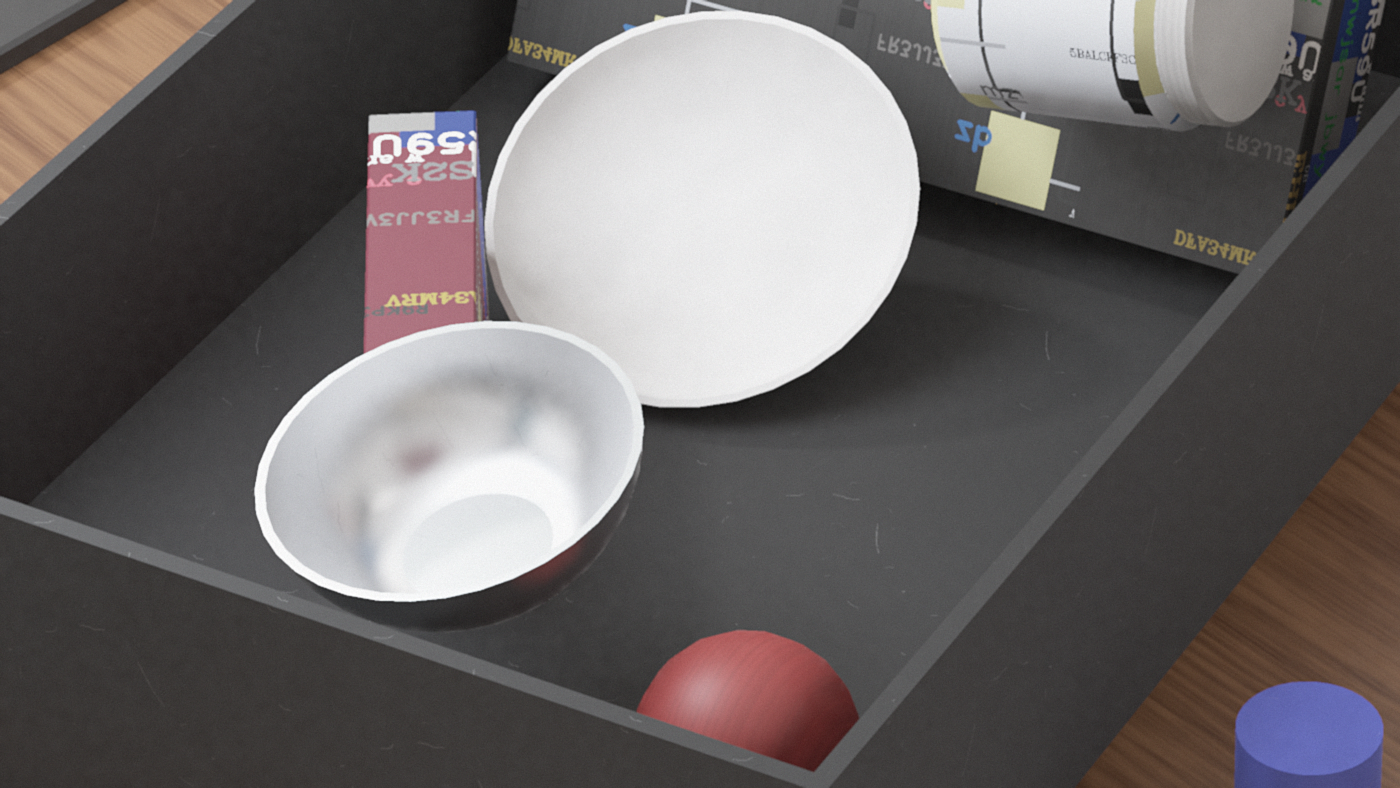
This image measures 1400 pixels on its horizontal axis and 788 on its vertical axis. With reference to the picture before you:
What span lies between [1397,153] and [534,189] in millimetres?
321

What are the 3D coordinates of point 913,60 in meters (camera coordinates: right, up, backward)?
(0.078, 0.122, -2.280)

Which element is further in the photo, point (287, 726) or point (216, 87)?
point (216, 87)

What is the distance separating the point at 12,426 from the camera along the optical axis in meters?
2.158

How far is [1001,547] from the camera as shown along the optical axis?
84.41 inches

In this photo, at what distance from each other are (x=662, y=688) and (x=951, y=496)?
220 millimetres

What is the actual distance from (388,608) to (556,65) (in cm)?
42.1

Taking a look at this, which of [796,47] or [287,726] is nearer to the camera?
[287,726]

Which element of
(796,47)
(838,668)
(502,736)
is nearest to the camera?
(502,736)

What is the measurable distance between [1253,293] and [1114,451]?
0.335ft

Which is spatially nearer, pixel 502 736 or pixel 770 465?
pixel 502 736

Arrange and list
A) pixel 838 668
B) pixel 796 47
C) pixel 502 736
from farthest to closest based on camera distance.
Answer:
1. pixel 796 47
2. pixel 838 668
3. pixel 502 736

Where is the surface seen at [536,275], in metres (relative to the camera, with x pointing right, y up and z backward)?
(-0.059, 0.043, -2.250)

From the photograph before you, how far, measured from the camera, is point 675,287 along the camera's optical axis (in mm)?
2252

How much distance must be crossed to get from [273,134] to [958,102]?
0.250 metres

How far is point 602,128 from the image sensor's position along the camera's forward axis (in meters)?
2.275

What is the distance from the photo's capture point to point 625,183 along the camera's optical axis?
7.463ft

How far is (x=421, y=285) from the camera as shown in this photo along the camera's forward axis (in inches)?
83.44

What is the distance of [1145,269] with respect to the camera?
2.275 metres

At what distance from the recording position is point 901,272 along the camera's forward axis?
2.278 metres

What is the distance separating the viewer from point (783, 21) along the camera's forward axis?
88.87 inches

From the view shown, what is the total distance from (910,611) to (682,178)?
230mm

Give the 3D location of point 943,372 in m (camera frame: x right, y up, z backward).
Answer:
(0.087, 0.008, -2.228)
